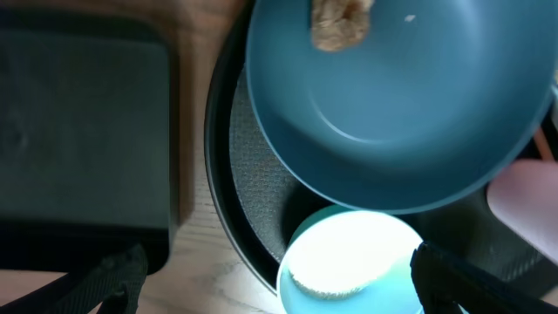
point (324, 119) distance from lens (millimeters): 229
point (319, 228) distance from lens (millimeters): 242
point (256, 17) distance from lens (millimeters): 180
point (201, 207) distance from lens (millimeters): 249
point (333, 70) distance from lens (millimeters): 220
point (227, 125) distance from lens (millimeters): 227
